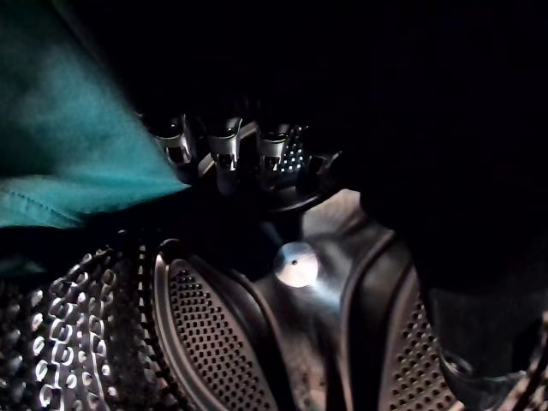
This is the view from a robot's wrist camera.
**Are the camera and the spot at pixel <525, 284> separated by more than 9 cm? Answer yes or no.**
no

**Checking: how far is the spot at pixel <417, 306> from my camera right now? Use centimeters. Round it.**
26 cm

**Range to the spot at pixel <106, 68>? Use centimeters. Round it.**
7 cm

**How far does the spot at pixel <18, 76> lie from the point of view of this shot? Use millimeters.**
78 mm

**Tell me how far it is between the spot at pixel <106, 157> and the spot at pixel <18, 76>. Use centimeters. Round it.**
4 cm

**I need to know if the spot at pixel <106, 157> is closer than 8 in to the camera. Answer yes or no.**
yes

